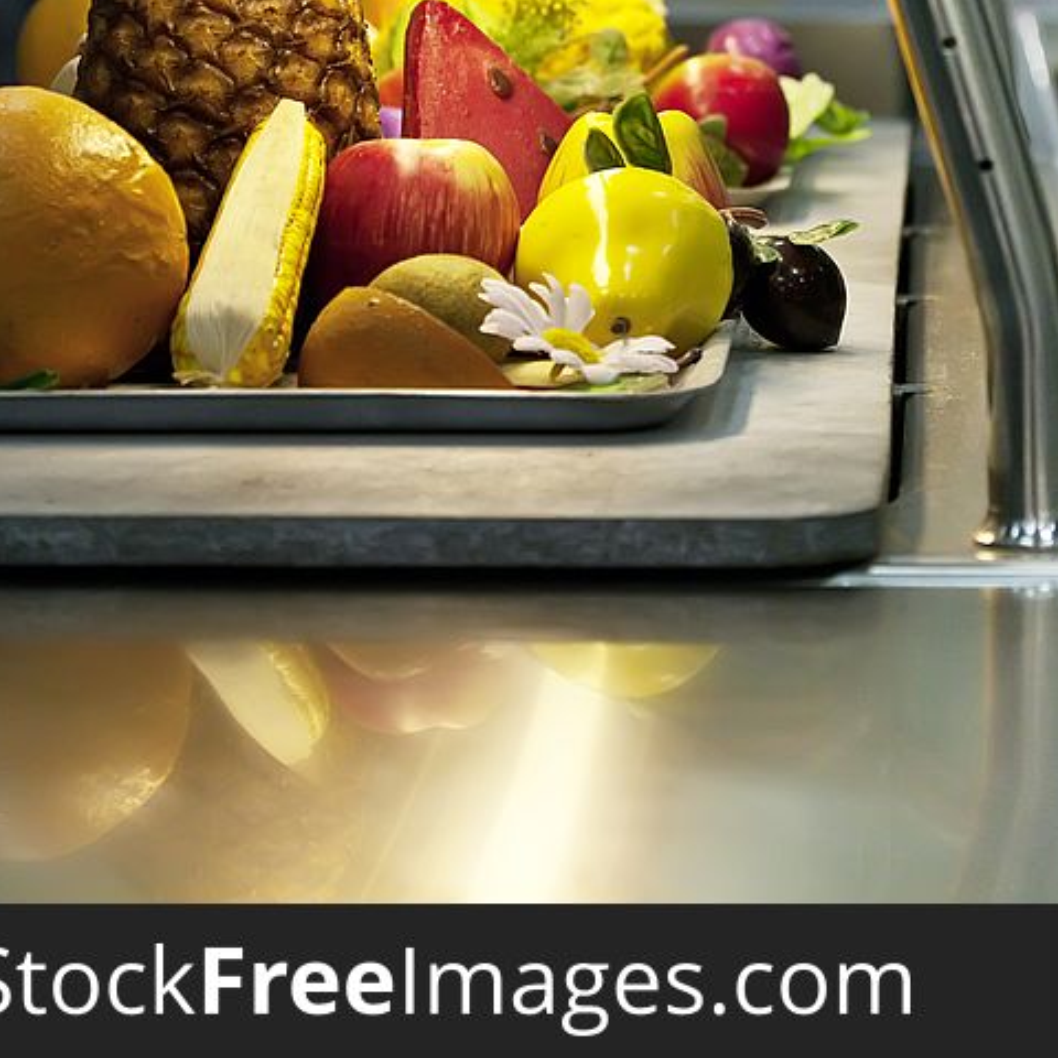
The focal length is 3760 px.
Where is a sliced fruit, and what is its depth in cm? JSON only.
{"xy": [254, 258], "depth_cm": 142.1}
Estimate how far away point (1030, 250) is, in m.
1.307
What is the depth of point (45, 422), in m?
1.364
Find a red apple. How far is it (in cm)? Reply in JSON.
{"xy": [408, 210], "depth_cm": 146.3}
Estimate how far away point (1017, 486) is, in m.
1.326
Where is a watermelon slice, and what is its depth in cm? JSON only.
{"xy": [479, 98], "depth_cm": 160.9}
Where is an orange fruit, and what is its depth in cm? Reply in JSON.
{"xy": [389, 349], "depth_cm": 137.8}
